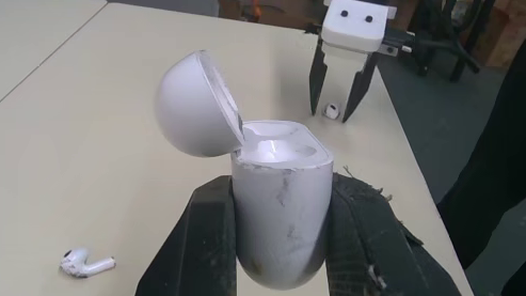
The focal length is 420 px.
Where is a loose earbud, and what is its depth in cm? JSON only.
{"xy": [85, 268], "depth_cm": 24.1}
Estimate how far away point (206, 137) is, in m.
0.082
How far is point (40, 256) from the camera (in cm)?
24.9
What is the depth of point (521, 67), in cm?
74.9
